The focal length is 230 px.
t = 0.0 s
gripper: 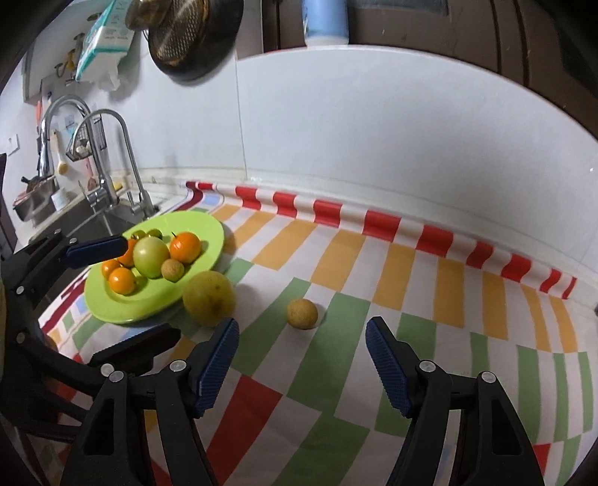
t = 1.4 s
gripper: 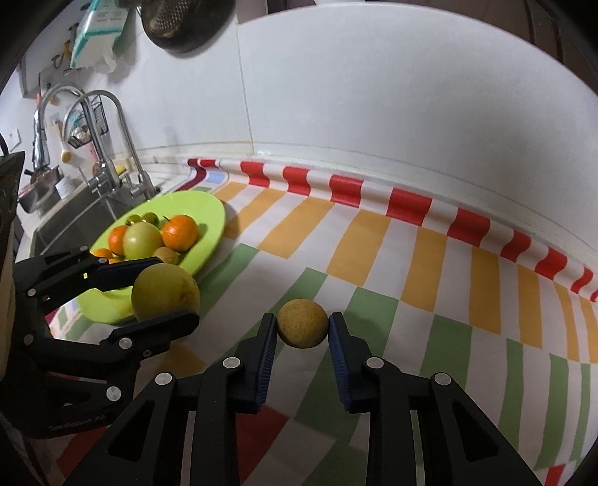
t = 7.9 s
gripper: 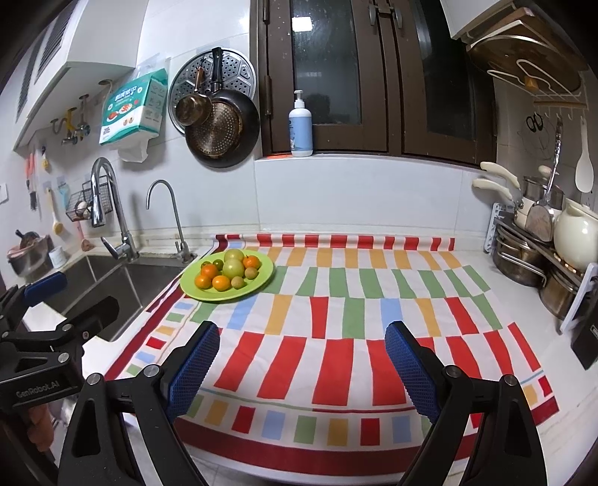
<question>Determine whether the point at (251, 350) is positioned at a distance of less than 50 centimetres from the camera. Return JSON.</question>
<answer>{"result": true}</answer>
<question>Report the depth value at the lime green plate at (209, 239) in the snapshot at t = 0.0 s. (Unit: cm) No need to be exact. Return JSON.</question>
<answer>{"result_cm": 28}</answer>
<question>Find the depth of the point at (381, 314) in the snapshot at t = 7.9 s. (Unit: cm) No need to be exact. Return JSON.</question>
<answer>{"result_cm": 39}</answer>
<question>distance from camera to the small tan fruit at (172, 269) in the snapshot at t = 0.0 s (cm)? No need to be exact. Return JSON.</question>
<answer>{"result_cm": 23}</answer>
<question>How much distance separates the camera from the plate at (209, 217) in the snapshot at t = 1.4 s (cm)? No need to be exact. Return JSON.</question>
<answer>{"result_cm": 25}</answer>
